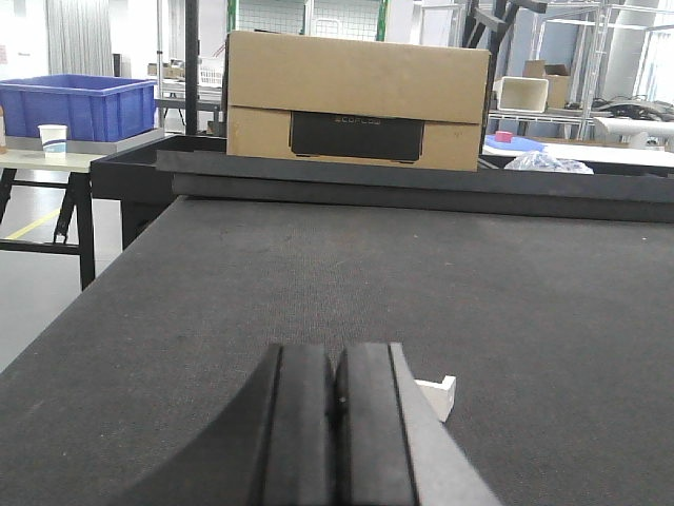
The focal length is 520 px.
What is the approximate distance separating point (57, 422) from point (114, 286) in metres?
0.231

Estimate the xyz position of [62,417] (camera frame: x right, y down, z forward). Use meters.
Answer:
(-0.178, 0.129, 0.355)

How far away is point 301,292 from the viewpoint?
0.572m

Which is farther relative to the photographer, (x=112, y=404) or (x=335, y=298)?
(x=335, y=298)

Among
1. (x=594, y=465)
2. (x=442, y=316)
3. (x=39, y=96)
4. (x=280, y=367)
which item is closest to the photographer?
(x=280, y=367)

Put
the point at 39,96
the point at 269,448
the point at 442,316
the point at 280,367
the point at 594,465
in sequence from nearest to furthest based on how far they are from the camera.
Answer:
the point at 269,448, the point at 280,367, the point at 594,465, the point at 442,316, the point at 39,96

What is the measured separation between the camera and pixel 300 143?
0.932 m

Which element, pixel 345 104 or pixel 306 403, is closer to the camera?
pixel 306 403

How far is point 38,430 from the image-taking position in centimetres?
34.2

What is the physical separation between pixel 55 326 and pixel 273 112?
0.550 meters

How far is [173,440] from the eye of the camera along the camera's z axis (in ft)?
1.115

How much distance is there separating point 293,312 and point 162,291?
14.7 cm

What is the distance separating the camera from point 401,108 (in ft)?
3.045

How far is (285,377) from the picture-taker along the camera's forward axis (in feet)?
0.317

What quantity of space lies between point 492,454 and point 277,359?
28.7 centimetres

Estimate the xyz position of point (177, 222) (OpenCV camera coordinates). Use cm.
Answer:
(-22.9, -0.7, 80.2)

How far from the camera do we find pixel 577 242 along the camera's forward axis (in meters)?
0.820

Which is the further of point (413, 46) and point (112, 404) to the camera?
point (413, 46)

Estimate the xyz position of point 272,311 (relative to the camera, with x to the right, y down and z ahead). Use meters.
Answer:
(-0.054, 0.085, 0.524)

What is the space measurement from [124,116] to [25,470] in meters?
1.414

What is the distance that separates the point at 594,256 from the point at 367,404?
2.526 feet

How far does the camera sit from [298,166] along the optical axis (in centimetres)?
91.7

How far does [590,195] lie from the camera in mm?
954
